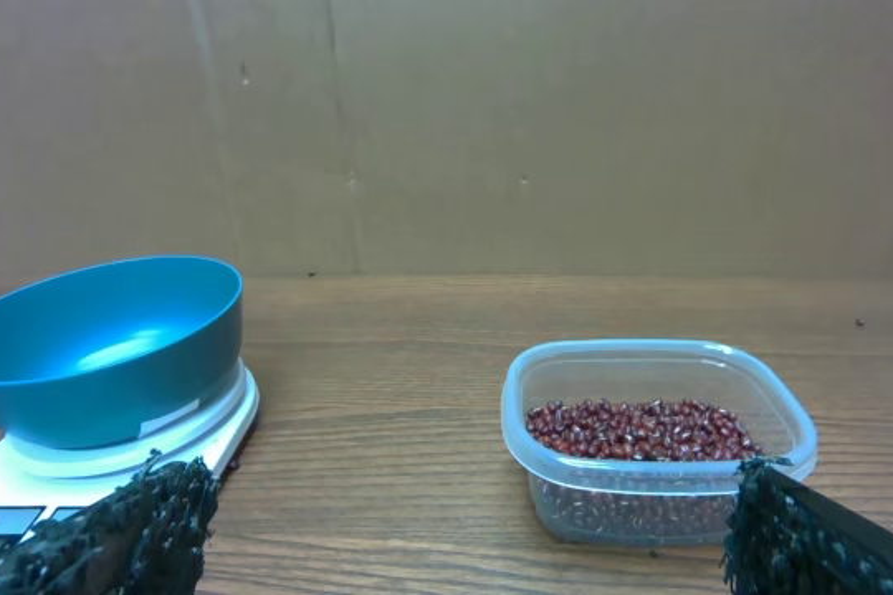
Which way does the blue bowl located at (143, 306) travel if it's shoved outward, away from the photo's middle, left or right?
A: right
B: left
B
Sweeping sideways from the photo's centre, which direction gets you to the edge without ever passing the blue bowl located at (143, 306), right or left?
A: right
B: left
A
